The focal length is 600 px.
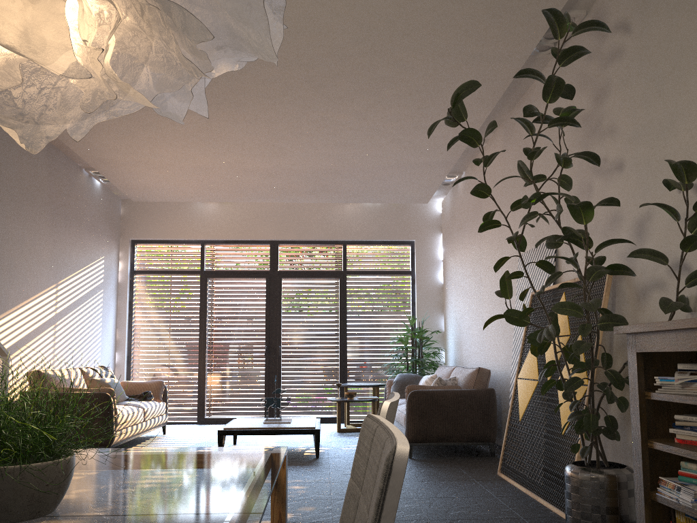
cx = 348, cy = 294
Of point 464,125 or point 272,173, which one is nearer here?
point 464,125

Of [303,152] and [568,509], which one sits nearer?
[568,509]

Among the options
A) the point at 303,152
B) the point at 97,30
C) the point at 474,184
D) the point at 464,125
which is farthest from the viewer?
the point at 474,184

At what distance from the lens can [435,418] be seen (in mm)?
6111

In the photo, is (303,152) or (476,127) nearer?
(476,127)

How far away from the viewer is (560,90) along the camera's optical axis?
357cm

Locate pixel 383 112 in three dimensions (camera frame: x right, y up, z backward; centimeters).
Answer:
(35, 179, -594)

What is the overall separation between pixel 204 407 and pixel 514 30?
7.10m

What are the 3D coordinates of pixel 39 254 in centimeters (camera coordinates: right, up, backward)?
(-349, 46, -681)

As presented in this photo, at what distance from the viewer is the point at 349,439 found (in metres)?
7.56

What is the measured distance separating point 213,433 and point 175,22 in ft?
25.1

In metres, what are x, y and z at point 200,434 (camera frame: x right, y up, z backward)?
(-1.99, -1.88, -8.10)

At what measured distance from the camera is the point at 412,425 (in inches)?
240

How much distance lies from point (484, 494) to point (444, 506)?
0.53m

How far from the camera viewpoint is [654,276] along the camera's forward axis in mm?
3557

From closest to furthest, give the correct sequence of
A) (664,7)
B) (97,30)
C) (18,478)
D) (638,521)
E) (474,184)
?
(18,478) < (97,30) < (638,521) < (664,7) < (474,184)

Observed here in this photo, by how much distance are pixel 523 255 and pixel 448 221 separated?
11.6ft

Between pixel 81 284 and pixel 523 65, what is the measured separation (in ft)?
19.9

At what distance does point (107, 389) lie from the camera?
20.1ft

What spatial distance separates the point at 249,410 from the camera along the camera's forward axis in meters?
9.51

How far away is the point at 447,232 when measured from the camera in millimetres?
9364

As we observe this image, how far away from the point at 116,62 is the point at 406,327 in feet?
27.6

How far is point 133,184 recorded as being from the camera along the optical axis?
834 cm
